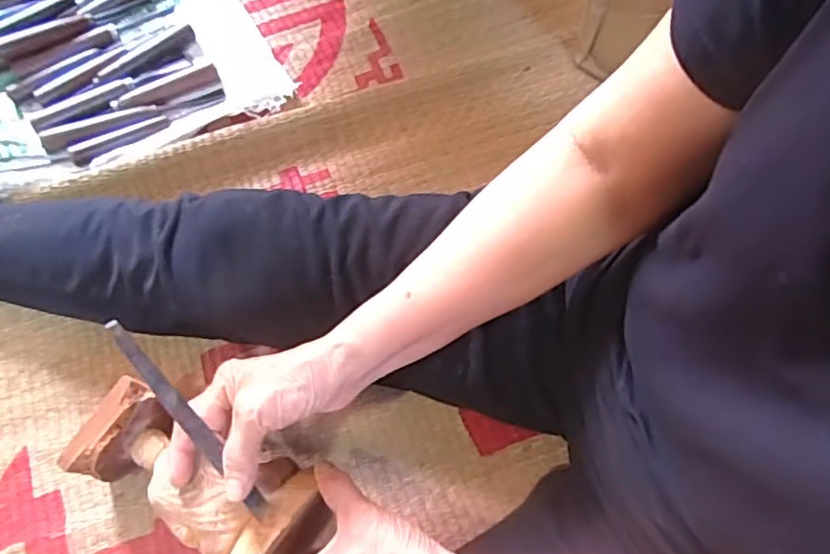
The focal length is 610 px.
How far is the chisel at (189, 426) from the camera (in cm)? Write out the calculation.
Opposite edges: (106, 322), (264, 510)
Actual size ≈ 16.2 cm
Size in the image = sqrt((264 - 106)^2 + (510 - 322)^2) = 246 px
Depth = focal length * actual size / size in the image = 610 * 16.2 / 246 = 40.2 cm
